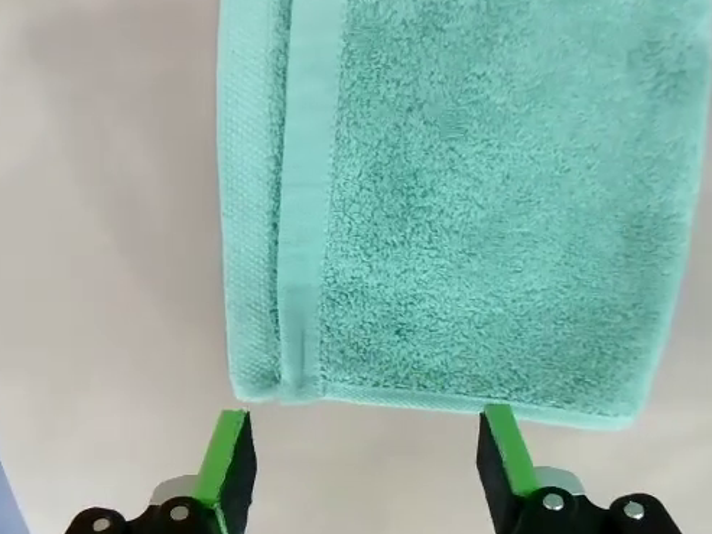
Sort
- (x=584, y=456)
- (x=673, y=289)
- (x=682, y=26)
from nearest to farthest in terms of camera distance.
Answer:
(x=682, y=26), (x=673, y=289), (x=584, y=456)

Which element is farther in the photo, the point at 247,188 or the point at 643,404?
the point at 643,404

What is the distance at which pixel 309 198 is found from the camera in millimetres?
186

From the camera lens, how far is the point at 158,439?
22.2 centimetres

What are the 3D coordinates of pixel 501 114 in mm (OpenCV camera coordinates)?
(51, -54, 174)

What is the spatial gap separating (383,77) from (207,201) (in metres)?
0.08

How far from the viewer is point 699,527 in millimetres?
239

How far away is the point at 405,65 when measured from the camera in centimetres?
17.0

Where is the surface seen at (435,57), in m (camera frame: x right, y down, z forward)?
(0.027, -0.072, 0.169)

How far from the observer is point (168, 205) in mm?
188

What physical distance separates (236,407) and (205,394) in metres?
0.01

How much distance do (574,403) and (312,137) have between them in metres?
0.15

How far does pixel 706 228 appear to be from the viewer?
18.5 cm

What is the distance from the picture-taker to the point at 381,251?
0.628 feet

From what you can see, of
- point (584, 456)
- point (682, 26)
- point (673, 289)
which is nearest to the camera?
point (682, 26)

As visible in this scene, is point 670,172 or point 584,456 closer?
point 670,172

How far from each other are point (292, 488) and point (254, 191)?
0.451 feet

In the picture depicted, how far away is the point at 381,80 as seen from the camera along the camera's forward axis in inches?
6.77

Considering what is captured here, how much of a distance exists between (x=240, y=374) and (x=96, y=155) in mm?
105

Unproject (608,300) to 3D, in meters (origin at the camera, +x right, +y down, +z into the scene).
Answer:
(0.102, 0.013, 0.195)

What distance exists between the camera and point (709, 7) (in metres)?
0.15

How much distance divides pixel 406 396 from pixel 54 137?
177 mm
